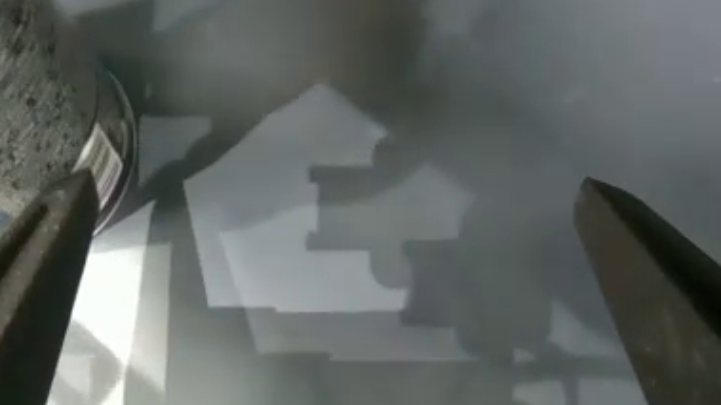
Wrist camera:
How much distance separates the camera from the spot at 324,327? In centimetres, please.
It's about 17.2cm away.
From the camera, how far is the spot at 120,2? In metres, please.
It's about 0.184m away.
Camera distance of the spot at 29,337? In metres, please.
Estimated at 0.084m.
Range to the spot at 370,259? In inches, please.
7.1in.
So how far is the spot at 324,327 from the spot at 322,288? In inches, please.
The distance is about 0.4in.
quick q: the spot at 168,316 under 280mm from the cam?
yes
